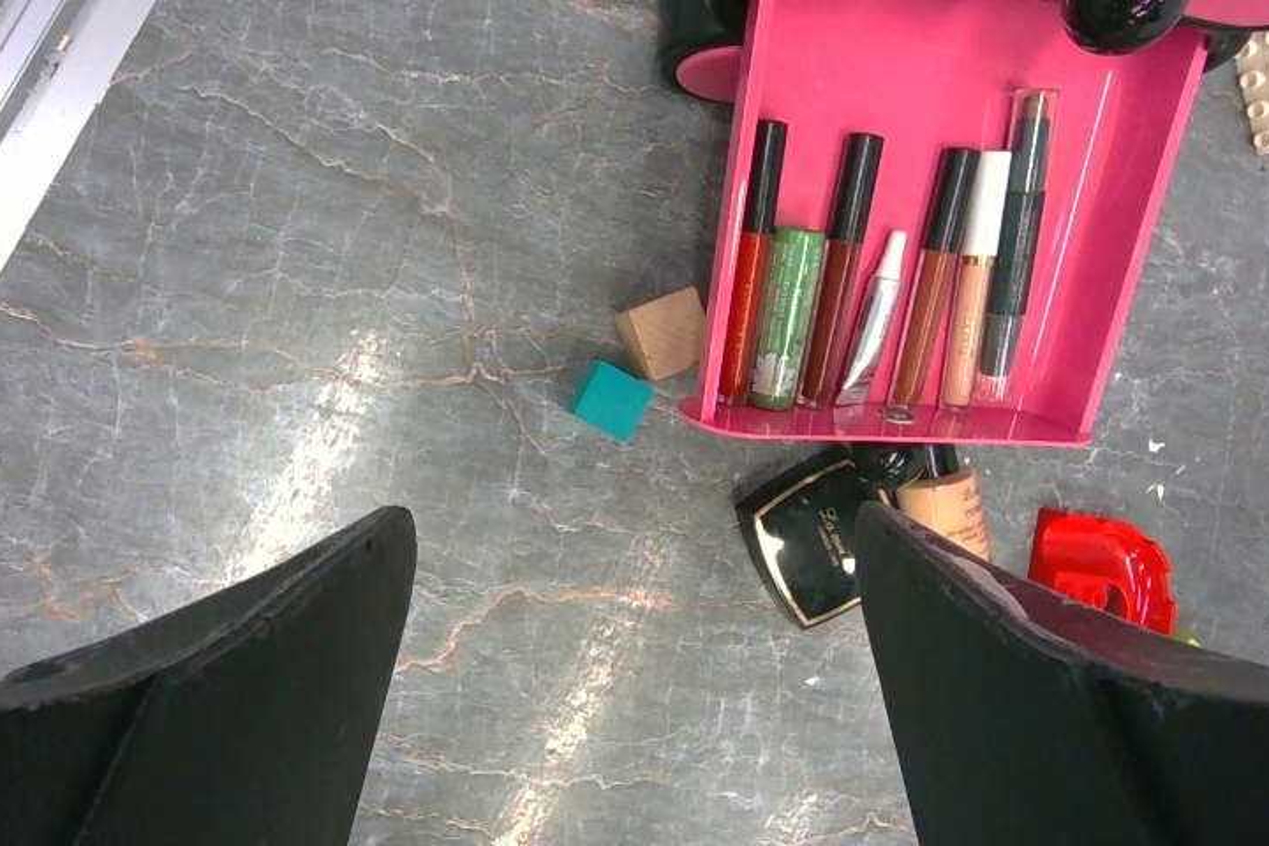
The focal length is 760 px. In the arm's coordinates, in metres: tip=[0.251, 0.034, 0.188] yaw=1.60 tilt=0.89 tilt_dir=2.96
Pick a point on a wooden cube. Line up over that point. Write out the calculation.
Wooden cube: pixel (663, 325)
Spot straight below the gripper: (533, 461)
Error right in the picture ≈ 0.050 m
Error up in the picture ≈ 0.056 m
Picture right, in the arm's axes = (cos(yaw), sin(yaw)) = (cos(1.60), sin(1.60)) = (-0.029, 1.000)
Picture up, in the arm's axes = (-sin(yaw), cos(yaw)) = (-1.000, -0.029)
Move = error right * picture right + error up * picture up = 0.050 * (-0.029, 1.000) + 0.056 * (-1.000, -0.029) = (-0.057, 0.048) m
New position = tip + move = (0.251, 0.034) + (-0.057, 0.048) = (0.194, 0.082) m
Distance to move = sqrt((-0.057)^2 + 0.048^2) = 0.075 m
Already lined up (within 0.02 m)? 0.075 >= 0.02, so no
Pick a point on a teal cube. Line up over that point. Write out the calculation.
Teal cube: pixel (610, 400)
Spot straight below the gripper: (533, 461)
Error right in the picture ≈ 0.029 m
Error up in the picture ≈ 0.025 m
Picture right, in the arm's axes = (cos(yaw), sin(yaw)) = (cos(1.60), sin(1.60)) = (-0.029, 1.000)
Picture up, in the arm's axes = (-sin(yaw), cos(yaw)) = (-1.000, -0.029)
Move = error right * picture right + error up * picture up = 0.029 * (-0.029, 1.000) + 0.025 * (-1.000, -0.029) = (-0.026, 0.028) m
New position = tip + move = (0.251, 0.034) + (-0.026, 0.028) = (0.225, 0.062) m
Distance to move = sqrt((-0.026)^2 + 0.028^2) = 0.038 m
Already lined up (within 0.02 m)? 0.038 >= 0.02, so no
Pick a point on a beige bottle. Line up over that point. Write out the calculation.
Beige bottle: pixel (943, 497)
Spot straight below the gripper: (533, 461)
Error right in the picture ≈ 0.176 m
Error up in the picture ≈ -0.019 m
Picture right, in the arm's axes = (cos(yaw), sin(yaw)) = (cos(1.60), sin(1.60)) = (-0.029, 1.000)
Picture up, in the arm's axes = (-sin(yaw), cos(yaw)) = (-1.000, -0.029)
Move = error right * picture right + error up * picture up = 0.176 * (-0.029, 1.000) + (-0.019) * (-1.000, -0.029) = (0.014, 0.177) m
New position = tip + move = (0.251, 0.034) + (0.014, 0.177) = (0.265, 0.211) m
Distance to move = sqrt(0.014^2 + 0.177^2) = 0.178 m
Already lined up (within 0.02 m)? 0.178 >= 0.02, so no
